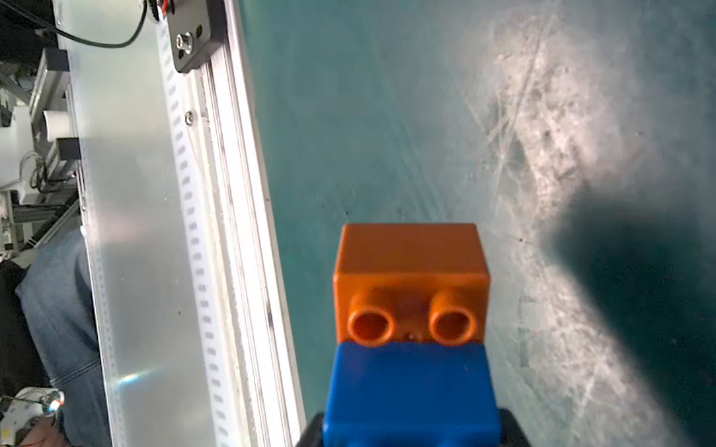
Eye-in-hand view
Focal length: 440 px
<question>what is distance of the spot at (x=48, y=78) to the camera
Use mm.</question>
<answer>675 mm</answer>
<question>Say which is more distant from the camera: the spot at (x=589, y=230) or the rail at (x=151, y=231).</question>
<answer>The rail at (x=151, y=231)</answer>
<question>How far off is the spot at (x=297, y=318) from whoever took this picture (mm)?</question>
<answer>242 mm</answer>
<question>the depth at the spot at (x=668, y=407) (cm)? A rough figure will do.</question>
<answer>11 cm</answer>
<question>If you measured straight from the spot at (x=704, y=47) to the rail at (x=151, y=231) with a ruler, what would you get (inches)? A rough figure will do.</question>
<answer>17 in</answer>
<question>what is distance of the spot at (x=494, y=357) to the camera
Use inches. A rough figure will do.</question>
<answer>6 in</answer>
